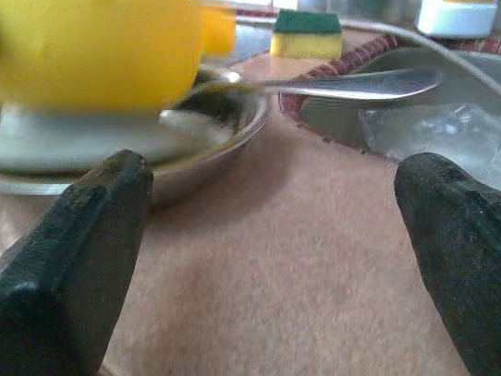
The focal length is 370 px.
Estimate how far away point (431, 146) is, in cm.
39.8
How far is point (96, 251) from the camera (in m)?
0.065
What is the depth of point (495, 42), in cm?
42.3
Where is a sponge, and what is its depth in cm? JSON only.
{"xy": [304, 34], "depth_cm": 35.1}
